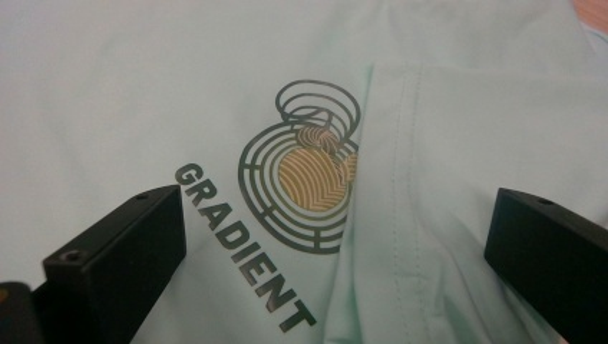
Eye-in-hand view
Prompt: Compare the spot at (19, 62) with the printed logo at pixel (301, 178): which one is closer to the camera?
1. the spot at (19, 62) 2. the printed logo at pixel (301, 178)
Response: 2. the printed logo at pixel (301, 178)

